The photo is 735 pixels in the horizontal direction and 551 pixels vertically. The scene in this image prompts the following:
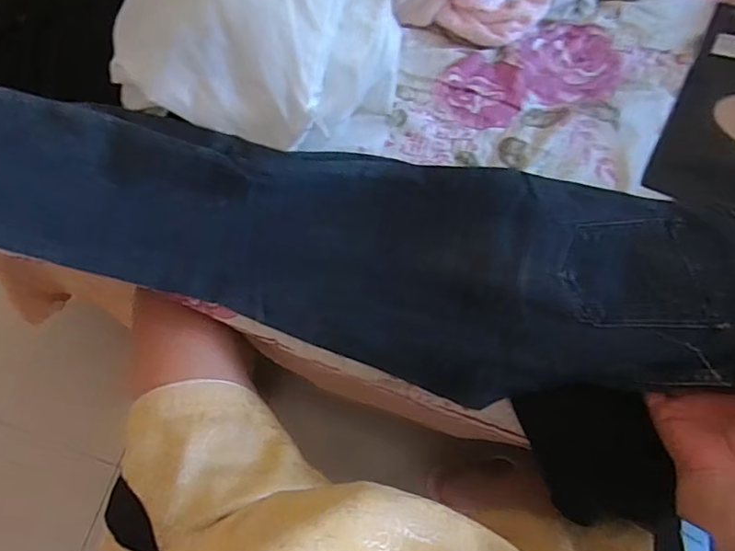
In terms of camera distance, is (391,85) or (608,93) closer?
(391,85)

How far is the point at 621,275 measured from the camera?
507mm

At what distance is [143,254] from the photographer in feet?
1.604

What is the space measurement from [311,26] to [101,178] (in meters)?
0.230

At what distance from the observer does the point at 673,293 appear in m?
0.494

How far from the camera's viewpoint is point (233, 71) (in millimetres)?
458

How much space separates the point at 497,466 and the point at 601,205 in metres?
0.539

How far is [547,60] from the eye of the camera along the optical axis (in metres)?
0.623

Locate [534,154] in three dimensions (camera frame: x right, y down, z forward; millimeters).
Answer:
(171, -125, 574)

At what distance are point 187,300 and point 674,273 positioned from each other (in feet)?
1.521

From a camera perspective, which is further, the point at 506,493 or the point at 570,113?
the point at 506,493

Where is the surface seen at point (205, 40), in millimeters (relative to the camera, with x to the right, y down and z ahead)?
(-138, -199, 451)

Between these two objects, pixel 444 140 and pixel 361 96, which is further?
pixel 444 140

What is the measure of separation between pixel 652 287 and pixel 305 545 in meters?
0.393

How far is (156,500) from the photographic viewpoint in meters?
0.454

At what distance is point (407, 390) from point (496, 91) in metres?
0.337

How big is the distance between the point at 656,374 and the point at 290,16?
43.5 cm

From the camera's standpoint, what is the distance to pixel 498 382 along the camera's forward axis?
0.487 meters

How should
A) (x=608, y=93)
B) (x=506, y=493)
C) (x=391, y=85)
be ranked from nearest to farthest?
(x=391, y=85)
(x=608, y=93)
(x=506, y=493)

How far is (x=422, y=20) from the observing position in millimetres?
611

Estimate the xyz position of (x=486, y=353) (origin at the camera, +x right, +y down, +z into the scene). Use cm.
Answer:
(10.6, 7.1, 48.8)

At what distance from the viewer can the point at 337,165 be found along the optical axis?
0.529 m

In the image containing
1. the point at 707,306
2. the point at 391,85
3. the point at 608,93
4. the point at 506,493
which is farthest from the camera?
the point at 506,493
